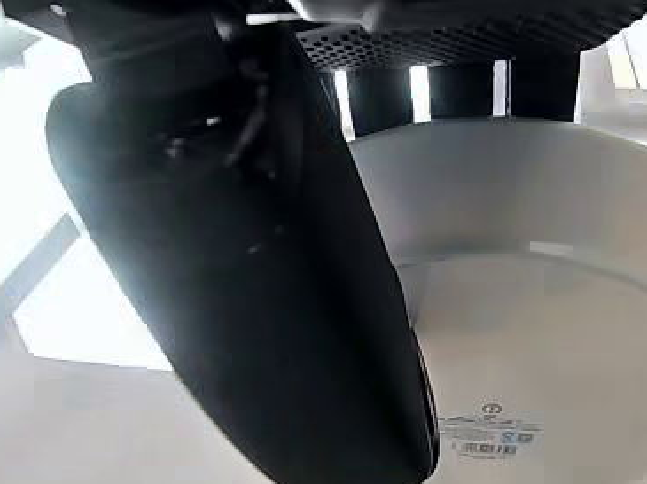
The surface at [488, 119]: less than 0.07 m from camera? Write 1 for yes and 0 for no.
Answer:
0
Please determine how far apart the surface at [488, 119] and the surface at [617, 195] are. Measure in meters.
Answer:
roughly 0.03 m
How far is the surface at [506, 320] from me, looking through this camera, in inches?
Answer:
roughly 4 in
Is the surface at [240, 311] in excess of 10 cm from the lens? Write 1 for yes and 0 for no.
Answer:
0
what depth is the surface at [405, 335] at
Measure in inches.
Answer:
roughly 3 in
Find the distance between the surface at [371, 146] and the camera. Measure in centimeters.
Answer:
roughly 11 cm
